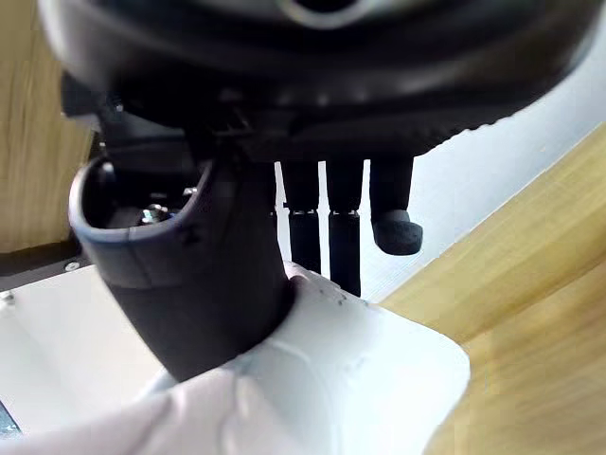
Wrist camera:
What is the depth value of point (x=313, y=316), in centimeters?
7.8 cm
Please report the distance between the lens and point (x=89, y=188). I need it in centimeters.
5.3 cm
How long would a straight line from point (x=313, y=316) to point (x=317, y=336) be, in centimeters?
0.5 cm
